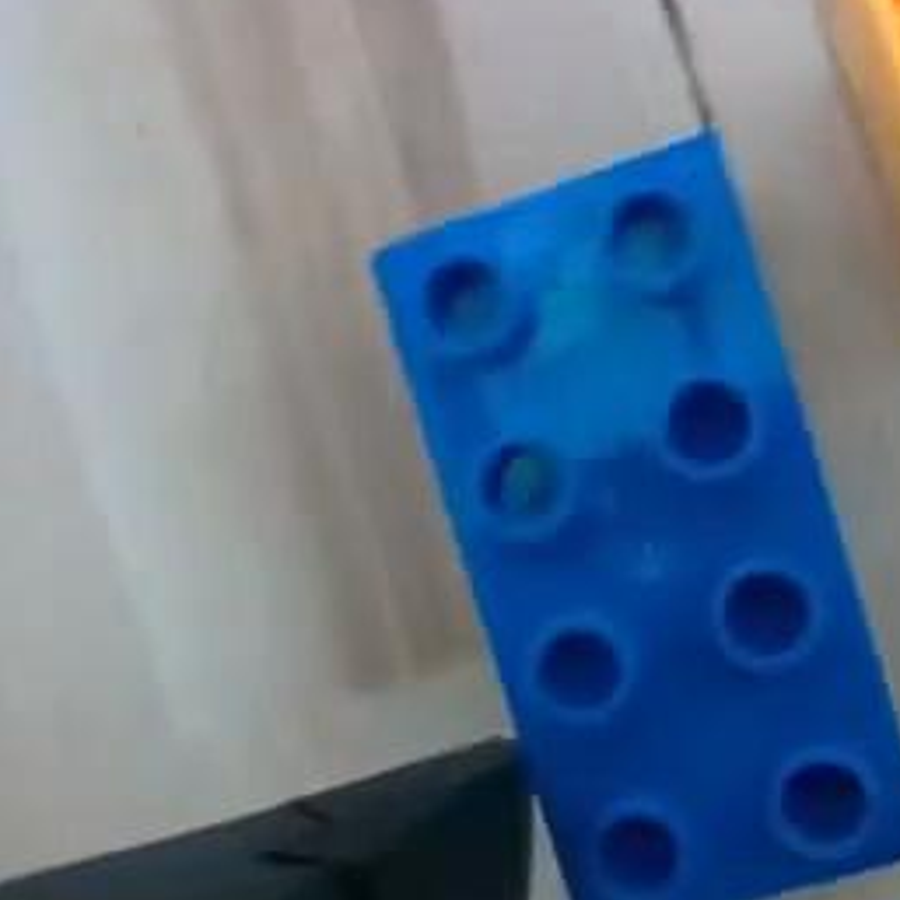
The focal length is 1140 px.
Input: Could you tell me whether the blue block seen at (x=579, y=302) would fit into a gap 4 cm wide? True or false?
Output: True
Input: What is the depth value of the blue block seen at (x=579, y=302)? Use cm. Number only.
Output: 8.2
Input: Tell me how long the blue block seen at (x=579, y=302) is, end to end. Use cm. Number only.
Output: 5.4
